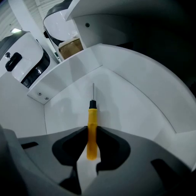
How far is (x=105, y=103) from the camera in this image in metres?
0.13

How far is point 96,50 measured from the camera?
159 millimetres

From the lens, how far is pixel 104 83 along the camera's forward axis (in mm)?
160

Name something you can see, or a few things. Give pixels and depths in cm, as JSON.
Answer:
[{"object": "screwdriver", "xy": [92, 130], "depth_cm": 10.0}, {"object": "open white drawer", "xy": [125, 99], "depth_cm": 12.6}]

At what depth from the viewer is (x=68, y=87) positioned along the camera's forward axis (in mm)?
184

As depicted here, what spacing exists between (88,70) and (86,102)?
0.400 feet

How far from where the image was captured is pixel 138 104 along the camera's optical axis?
114 mm

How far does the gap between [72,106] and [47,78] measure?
113mm

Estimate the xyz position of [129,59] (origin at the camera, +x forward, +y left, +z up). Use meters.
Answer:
(0.102, -0.067, 0.080)

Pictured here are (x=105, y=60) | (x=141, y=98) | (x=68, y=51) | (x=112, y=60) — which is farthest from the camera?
(x=68, y=51)

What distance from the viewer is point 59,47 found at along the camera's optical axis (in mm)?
178

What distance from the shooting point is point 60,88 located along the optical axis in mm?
179

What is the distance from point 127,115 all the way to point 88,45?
23.5cm

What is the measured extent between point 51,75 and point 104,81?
0.16 meters

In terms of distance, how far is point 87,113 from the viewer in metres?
0.13

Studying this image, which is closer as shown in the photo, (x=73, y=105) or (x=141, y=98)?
(x=141, y=98)

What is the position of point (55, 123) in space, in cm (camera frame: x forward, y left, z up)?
(13.4, 12.2, -7.5)

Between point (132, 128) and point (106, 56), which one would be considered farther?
point (106, 56)
